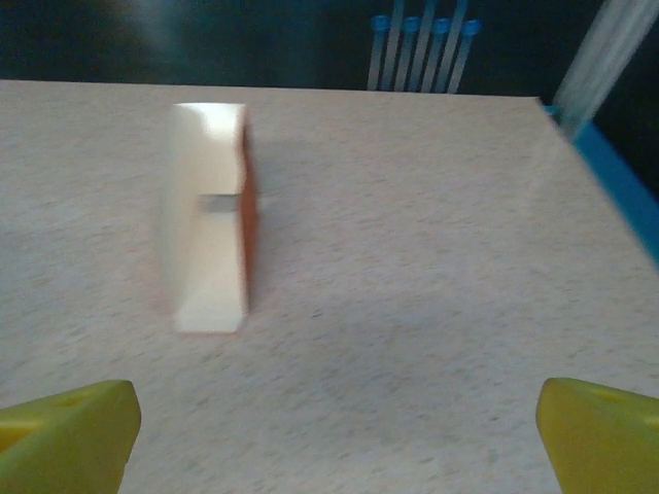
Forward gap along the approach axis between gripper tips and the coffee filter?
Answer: It's 0.267 m.
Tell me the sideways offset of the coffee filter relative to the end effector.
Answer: Maybe 0.114 m left.
